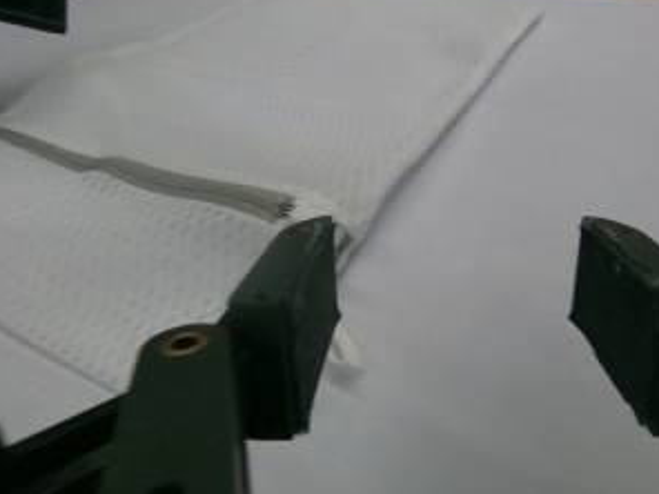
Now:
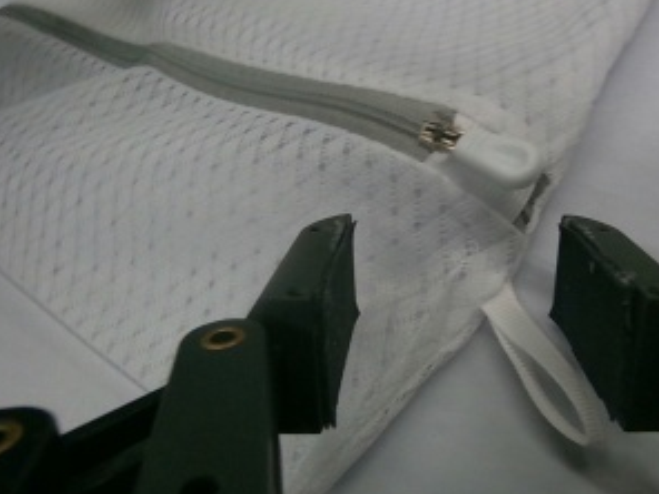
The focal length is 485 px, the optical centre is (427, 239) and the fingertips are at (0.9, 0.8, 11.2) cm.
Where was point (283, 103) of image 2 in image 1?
[194, 194]
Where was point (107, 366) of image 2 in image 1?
[72, 373]
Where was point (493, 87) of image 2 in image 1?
[321, 185]
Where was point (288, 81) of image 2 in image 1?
[199, 181]
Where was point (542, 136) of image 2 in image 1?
[347, 213]
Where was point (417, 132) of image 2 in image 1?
[272, 208]
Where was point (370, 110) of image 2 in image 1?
[246, 196]
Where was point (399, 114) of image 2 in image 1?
[263, 199]
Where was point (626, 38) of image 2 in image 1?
[412, 163]
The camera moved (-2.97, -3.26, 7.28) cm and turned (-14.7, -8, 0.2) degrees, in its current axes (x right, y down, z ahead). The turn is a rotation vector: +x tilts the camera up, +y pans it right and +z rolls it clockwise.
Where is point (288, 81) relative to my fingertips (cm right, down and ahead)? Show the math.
In image 1: (199, 181)
Lens distortion: small, but the point shifts too little to triangulate reliably
Depth ≈ 15.4 cm
Right of the camera = (x − centre x) × depth / focal length = (288 − 427) × 15.4 / 485 = -4.4 cm
Down from the camera = (y − centre y) × depth / focal length = (81 − 239) × 15.4 / 485 = -5.0 cm
From the fingertips = (right, down, depth) − fingertips = (-4.4, -5.0, 15.4) − (0.9, 0.8, 11.2) = (-5.3, -5.8, 4.2) cm
Is that point where the fingertips would close? no
